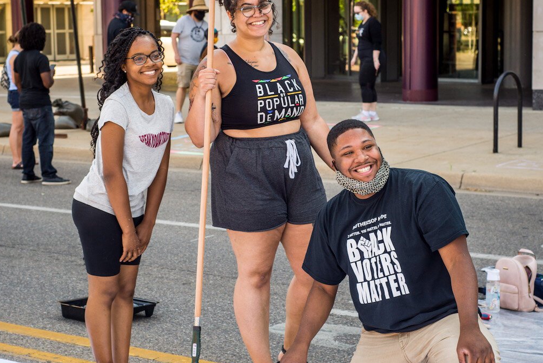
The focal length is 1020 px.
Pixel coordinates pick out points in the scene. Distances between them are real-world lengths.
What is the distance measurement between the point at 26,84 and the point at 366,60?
628cm

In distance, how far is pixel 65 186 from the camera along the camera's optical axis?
11409 mm

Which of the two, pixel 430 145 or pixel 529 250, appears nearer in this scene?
pixel 529 250

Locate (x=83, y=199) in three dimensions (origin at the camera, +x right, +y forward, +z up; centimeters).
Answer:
(-88, 476, -8)

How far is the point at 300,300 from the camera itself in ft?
16.1

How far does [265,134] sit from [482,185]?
645cm

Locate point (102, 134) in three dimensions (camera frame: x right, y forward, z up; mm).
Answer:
(-766, 4634, 211)

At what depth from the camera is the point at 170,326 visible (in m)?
6.09

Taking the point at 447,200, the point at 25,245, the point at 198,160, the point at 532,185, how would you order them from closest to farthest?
the point at 447,200 → the point at 25,245 → the point at 532,185 → the point at 198,160

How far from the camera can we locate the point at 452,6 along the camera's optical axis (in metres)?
25.2

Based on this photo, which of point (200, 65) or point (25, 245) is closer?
point (200, 65)

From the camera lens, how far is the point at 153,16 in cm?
2945

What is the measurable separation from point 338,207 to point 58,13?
48083 mm

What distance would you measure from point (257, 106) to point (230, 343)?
1559 millimetres

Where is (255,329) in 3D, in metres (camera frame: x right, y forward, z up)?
(-0.08, 4.90, -0.71)

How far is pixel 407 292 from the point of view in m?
4.20

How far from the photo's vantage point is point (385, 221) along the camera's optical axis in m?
4.19

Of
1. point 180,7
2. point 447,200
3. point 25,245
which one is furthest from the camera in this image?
point 180,7

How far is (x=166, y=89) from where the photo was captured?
22736mm

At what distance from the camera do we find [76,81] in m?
28.1

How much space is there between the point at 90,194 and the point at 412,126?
1100cm

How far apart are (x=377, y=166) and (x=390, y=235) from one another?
0.28 m

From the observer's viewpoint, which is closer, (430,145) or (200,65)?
(200,65)
